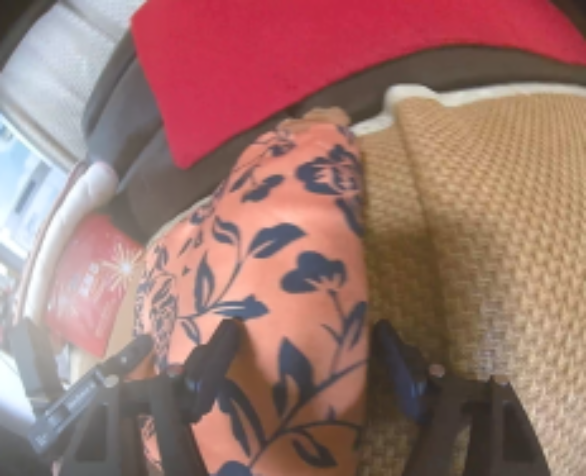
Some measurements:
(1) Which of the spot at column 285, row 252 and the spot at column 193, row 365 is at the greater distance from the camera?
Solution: the spot at column 285, row 252
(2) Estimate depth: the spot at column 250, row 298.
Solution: ~11.6 cm
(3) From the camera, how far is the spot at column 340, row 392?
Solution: ~9.3 cm
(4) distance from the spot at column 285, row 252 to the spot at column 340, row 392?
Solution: ~7.5 cm
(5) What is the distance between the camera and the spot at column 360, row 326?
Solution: ~10.8 cm
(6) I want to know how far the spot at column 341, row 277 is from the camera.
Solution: ~11.6 cm
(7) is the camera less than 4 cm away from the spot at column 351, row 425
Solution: no
